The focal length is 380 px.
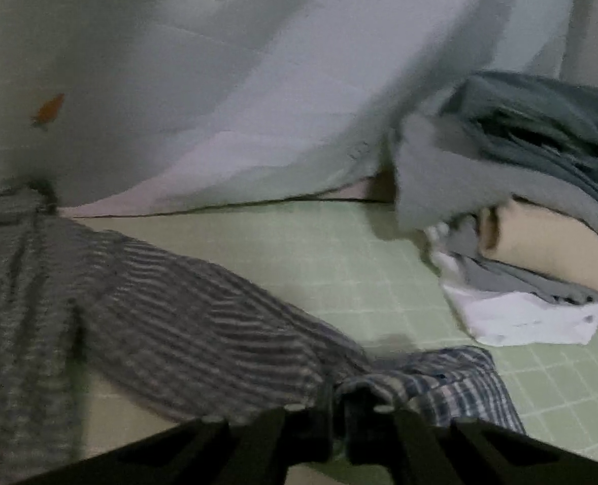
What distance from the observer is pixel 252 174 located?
1.664ft

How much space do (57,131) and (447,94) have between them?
55.9 cm

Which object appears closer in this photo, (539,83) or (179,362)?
(179,362)

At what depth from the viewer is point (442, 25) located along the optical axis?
0.408 m

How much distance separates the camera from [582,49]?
1.421 ft

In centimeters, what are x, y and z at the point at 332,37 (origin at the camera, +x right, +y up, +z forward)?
(3.3, 25.8, 42.1)

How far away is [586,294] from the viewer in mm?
309

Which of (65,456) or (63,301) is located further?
(63,301)

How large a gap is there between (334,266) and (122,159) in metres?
0.335

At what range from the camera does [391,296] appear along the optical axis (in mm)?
364

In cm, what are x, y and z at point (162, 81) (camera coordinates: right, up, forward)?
(-17.8, 21.0, 43.3)

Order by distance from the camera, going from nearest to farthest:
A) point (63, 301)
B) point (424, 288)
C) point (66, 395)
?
point (66, 395) < point (63, 301) < point (424, 288)

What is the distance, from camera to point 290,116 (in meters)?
0.477

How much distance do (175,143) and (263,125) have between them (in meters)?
0.121

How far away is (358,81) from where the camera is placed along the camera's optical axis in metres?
0.451

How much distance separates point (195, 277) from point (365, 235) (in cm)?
23.0

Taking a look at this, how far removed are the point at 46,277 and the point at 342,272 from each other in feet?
1.100

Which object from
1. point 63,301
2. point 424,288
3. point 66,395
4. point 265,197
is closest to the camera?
point 66,395

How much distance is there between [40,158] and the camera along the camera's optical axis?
458 millimetres

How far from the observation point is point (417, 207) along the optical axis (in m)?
0.385

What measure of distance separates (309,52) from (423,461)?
466mm

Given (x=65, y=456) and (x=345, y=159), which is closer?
(x=65, y=456)

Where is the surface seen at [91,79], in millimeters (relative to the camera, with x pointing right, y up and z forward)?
(-273, 221, 407)
